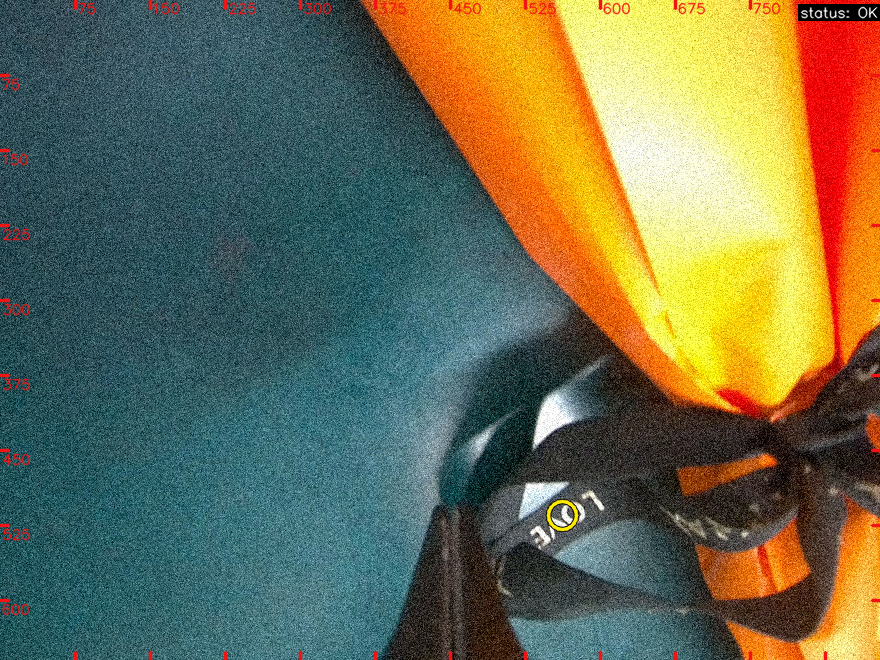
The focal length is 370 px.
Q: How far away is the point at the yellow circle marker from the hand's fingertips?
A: about 8.9 centimeters
